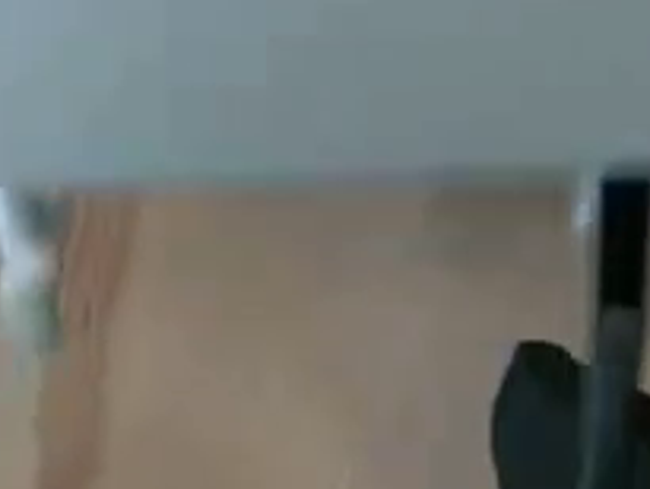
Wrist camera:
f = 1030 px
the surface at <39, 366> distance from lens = 14 cm
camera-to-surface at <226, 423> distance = 14 cm
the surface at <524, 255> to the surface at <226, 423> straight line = 4 cm
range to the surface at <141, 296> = 13 cm
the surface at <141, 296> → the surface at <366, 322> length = 3 cm
